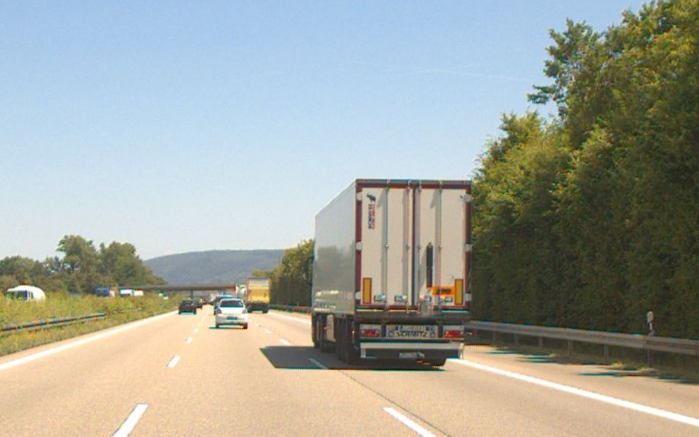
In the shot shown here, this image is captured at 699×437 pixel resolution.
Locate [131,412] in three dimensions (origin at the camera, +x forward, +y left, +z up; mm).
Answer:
(19191, 2886, -2458)

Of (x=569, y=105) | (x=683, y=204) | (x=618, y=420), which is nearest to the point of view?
(x=618, y=420)

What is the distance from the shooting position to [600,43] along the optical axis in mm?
52608

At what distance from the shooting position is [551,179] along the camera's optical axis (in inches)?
2126

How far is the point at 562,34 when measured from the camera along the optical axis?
53.0m

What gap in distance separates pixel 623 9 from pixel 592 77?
7.58 meters

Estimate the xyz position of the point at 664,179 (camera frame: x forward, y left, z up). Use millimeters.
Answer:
(39218, -8265, 968)

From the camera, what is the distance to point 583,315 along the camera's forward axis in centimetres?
5016

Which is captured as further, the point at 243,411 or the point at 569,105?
the point at 569,105

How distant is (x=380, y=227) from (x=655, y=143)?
11.9 meters

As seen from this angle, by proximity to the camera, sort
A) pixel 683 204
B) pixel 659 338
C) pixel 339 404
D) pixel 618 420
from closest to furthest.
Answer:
pixel 618 420 → pixel 339 404 → pixel 659 338 → pixel 683 204

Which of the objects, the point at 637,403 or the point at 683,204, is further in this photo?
the point at 683,204

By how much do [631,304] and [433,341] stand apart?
48.3 ft

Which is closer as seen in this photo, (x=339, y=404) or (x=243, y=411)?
(x=243, y=411)

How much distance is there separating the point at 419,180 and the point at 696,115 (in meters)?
9.97

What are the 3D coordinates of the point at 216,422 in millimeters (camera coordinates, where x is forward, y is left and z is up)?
(17932, 1640, -2395)

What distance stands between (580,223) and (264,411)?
32303 millimetres

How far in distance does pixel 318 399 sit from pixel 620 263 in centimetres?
2615

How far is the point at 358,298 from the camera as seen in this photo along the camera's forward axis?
31616mm

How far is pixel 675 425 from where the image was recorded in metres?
18.5

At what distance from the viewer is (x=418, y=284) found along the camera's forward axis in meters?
31.6

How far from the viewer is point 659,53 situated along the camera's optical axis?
43.6 meters

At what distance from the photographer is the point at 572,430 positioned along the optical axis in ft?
58.3
